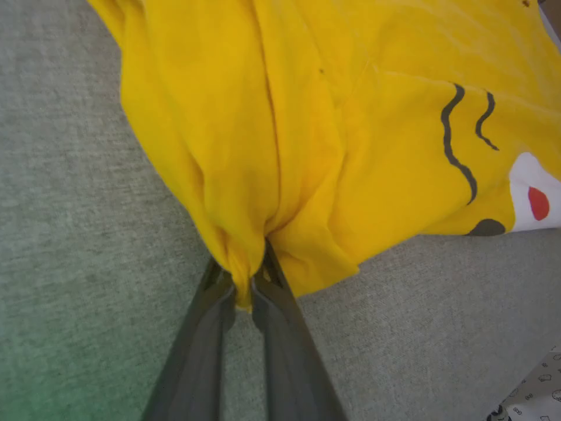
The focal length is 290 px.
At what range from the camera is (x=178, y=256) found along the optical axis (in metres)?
0.090

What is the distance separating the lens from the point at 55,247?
0.244ft

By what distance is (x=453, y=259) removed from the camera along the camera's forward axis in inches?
6.20

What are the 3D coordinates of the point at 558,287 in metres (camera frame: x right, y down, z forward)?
(0.190, 0.053, 0.207)

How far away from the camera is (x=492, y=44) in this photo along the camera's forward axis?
215 mm

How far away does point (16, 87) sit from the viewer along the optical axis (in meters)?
0.075

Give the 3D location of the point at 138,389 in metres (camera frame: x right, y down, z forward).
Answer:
(-0.042, 0.053, 0.082)

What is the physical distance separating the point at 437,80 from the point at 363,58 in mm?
51

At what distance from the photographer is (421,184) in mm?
142

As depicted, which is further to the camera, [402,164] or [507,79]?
[507,79]

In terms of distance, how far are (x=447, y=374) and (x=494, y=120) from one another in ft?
0.489

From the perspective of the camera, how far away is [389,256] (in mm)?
138

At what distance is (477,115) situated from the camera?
0.578 feet

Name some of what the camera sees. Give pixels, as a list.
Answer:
- cloth [291,145]

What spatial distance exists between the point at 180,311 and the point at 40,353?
3.8 centimetres

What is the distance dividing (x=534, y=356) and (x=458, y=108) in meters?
0.156

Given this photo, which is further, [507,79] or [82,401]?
[507,79]

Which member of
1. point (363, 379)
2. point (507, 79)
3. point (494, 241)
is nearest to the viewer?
point (363, 379)
